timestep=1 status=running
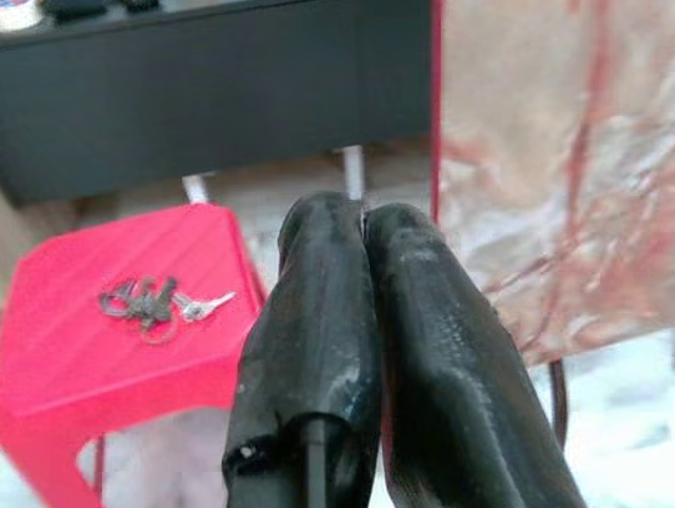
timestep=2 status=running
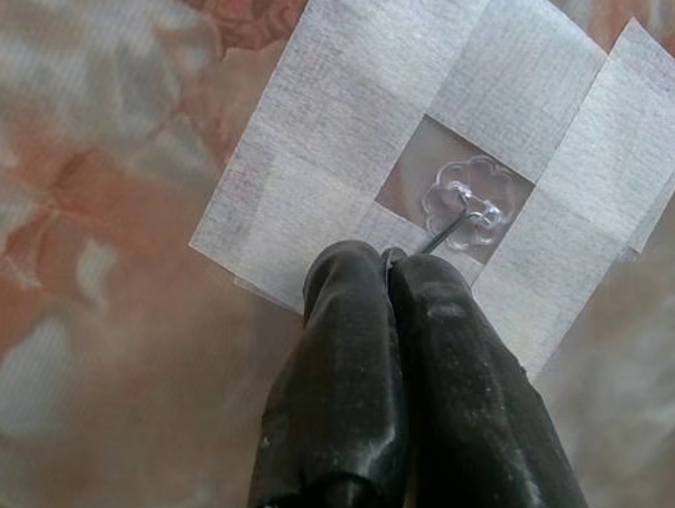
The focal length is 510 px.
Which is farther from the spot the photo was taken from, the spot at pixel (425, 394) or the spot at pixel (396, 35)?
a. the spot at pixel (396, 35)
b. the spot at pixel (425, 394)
a. the spot at pixel (396, 35)
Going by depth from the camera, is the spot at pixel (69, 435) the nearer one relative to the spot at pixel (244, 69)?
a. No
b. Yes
a. No
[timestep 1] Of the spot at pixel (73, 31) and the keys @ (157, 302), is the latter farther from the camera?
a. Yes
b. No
b. No
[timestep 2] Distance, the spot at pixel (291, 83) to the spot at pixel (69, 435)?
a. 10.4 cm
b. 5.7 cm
a. 10.4 cm
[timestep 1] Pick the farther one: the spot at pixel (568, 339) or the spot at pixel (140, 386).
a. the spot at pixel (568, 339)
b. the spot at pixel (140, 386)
a. the spot at pixel (568, 339)
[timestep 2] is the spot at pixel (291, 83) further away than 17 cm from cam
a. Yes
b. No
b. No
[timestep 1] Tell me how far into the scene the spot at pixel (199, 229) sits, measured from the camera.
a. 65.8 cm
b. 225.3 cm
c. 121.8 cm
a. 65.8 cm
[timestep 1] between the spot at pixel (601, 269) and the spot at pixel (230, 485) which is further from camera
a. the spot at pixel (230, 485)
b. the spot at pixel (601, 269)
b. the spot at pixel (601, 269)
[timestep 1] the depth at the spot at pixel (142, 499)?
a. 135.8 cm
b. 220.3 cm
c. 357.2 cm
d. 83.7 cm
d. 83.7 cm
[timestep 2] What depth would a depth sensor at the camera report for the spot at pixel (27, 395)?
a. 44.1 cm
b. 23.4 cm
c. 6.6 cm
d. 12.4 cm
d. 12.4 cm
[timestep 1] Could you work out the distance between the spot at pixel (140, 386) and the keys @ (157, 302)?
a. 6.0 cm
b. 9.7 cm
b. 9.7 cm
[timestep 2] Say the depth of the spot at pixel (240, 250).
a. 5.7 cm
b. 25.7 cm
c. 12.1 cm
c. 12.1 cm
